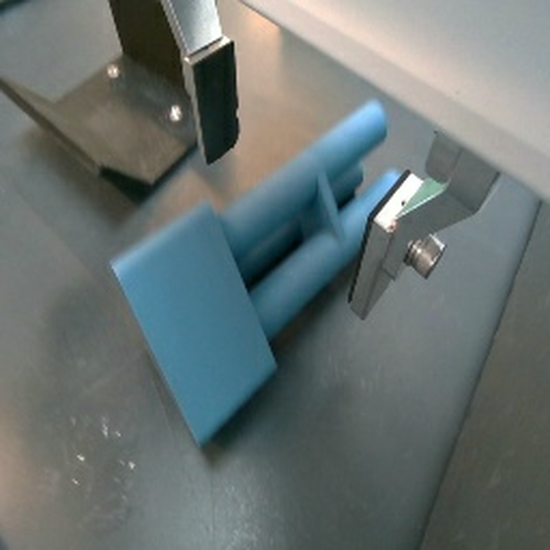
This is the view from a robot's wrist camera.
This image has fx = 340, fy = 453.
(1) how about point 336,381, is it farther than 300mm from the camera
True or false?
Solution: false
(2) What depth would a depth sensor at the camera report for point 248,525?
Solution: 140mm
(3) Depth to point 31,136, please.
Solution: 259mm
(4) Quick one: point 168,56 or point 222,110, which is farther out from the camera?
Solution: point 168,56
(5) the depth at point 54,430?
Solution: 159mm
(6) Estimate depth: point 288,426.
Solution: 157mm
